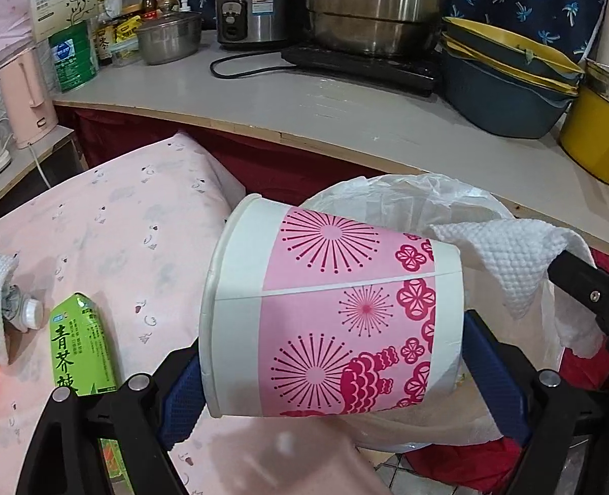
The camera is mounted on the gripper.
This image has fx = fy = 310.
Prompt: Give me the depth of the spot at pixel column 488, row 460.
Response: about 0.536 m

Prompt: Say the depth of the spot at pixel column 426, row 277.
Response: about 0.098 m

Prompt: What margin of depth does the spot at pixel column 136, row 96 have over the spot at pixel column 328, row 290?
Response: about 0.388 m

